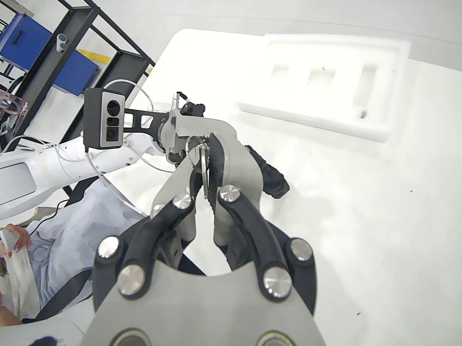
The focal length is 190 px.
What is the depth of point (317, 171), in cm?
38.4
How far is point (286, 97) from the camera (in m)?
0.427
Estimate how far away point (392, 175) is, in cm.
32.6
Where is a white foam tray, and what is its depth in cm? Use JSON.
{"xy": [336, 82], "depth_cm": 38.9}
